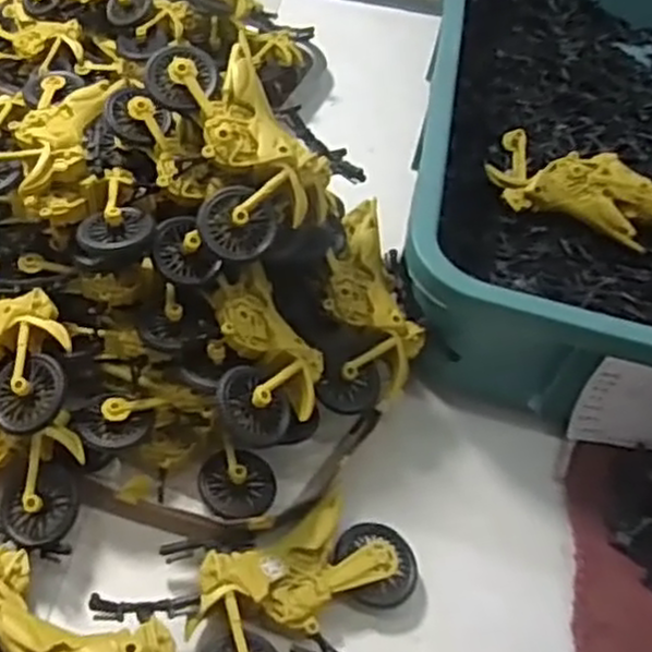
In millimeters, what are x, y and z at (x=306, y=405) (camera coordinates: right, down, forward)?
(-11, 36, 390)

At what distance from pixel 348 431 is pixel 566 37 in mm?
451

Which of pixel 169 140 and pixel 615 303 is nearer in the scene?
pixel 169 140

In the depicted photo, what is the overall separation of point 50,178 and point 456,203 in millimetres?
273

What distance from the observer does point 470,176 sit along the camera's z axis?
1.827 ft

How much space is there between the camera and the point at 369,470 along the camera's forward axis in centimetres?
44.6

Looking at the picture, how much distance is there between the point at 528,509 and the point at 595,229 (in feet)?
0.654

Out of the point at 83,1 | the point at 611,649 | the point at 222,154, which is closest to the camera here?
the point at 222,154

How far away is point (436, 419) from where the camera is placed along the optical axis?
476 mm

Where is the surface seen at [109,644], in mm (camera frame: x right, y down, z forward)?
(-91, 130, 337)

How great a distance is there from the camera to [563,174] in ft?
1.790

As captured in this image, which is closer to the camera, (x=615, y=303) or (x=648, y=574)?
(x=648, y=574)

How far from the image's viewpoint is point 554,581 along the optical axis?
16.87 inches

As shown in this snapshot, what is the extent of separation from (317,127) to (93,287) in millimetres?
306

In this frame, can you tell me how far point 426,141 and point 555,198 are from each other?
0.342 ft

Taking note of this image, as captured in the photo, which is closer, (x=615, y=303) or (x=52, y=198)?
(x=52, y=198)

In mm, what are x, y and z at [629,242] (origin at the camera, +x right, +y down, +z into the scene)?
(194, -58, 544)

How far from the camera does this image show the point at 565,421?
1.559ft

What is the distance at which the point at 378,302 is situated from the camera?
0.440 m

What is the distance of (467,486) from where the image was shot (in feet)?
1.493

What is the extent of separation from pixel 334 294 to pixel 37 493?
0.183 meters

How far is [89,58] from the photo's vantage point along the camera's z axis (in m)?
0.567

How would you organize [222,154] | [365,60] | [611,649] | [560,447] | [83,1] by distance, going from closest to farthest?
[222,154] → [611,649] → [560,447] → [83,1] → [365,60]
